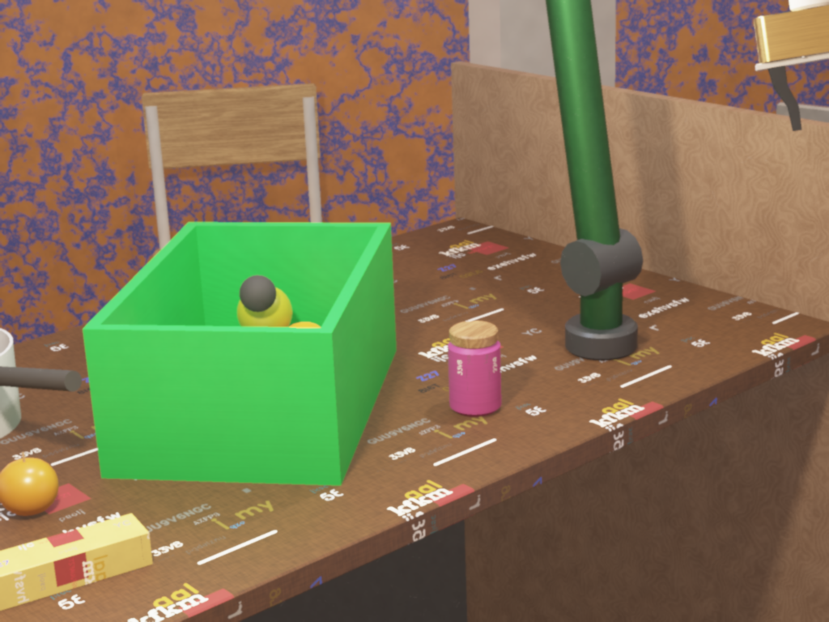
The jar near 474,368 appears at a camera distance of one hundred sixty-two centimetres.
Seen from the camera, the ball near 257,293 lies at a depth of one hundred sixty-nine centimetres.
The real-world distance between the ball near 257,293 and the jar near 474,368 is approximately twenty-seven centimetres.
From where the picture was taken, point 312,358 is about one hundred forty-six centimetres away.
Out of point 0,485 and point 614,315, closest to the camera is point 0,485.
